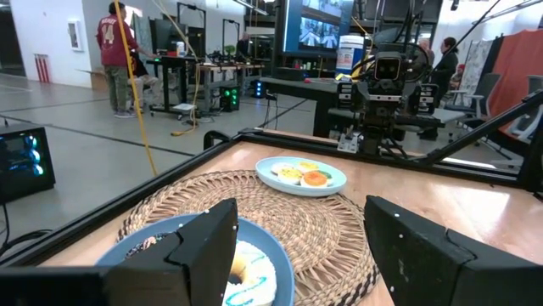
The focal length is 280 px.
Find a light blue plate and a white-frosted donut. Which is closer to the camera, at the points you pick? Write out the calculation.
Light blue plate: pixel (294, 189), depth ≈ 48.9 cm
White-frosted donut: pixel (253, 292), depth ≈ 24.1 cm
Compare the depths: 24.1 < 48.9
Answer: white-frosted donut
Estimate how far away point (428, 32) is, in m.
5.009
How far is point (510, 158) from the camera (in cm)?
301.5
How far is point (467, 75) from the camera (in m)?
5.223
